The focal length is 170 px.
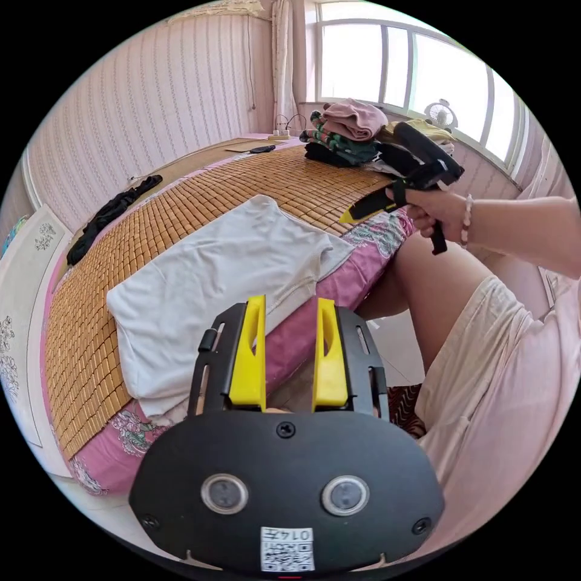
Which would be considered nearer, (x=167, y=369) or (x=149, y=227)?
(x=167, y=369)

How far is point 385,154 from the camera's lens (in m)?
0.66

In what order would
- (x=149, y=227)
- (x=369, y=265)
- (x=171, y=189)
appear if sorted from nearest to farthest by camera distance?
(x=369, y=265), (x=149, y=227), (x=171, y=189)

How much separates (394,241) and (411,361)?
780 millimetres

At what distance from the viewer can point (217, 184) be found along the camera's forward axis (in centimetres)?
69.1

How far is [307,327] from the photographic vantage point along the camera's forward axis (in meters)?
0.34

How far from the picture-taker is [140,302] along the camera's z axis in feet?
1.10

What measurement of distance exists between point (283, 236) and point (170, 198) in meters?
0.77

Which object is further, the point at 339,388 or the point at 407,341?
the point at 407,341

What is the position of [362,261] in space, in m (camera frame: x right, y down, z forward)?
(0.184, -0.089, 0.417)

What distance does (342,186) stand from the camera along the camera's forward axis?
624 millimetres

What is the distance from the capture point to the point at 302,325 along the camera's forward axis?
33.7 centimetres

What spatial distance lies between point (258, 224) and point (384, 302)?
55.5cm

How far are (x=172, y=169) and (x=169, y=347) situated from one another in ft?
5.74

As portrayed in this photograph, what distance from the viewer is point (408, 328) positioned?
94.7 centimetres

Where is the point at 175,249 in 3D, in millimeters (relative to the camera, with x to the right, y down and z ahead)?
(-335, -131, 412)

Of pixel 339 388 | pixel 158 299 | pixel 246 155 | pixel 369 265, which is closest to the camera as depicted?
pixel 339 388

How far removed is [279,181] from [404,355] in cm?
115.1

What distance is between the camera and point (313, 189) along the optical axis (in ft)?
1.98

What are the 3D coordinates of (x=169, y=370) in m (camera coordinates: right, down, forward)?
(-0.234, 0.142, 0.256)

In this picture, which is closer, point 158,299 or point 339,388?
point 339,388

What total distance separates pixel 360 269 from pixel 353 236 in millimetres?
107

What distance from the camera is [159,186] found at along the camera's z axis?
852 mm
